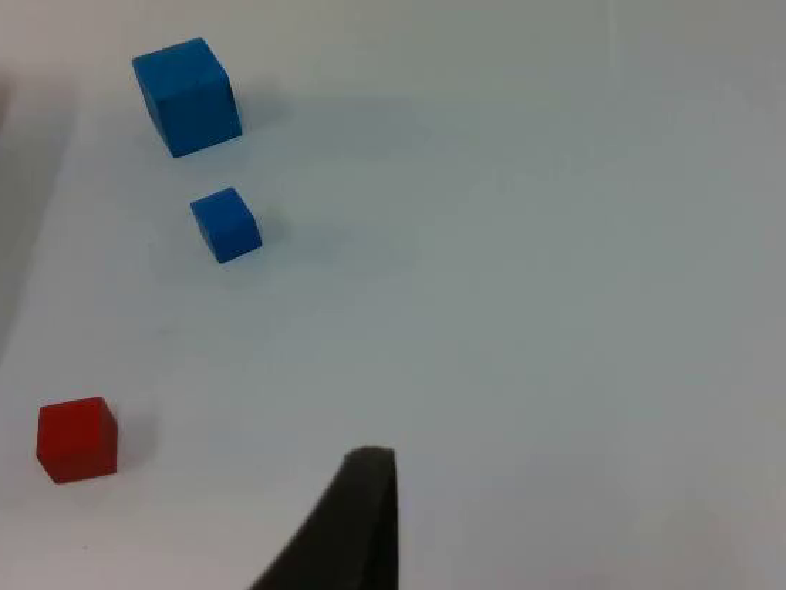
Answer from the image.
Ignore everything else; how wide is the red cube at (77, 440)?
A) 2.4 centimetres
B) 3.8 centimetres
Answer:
B) 3.8 centimetres
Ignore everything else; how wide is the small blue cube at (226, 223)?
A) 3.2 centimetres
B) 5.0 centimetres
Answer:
A) 3.2 centimetres
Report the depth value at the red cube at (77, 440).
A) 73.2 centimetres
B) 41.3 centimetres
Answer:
B) 41.3 centimetres
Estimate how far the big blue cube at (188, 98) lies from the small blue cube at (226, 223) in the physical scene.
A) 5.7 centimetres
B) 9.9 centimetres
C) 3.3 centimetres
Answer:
B) 9.9 centimetres
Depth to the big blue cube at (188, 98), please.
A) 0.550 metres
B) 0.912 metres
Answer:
A) 0.550 metres
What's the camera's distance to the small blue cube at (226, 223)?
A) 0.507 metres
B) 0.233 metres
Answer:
A) 0.507 metres
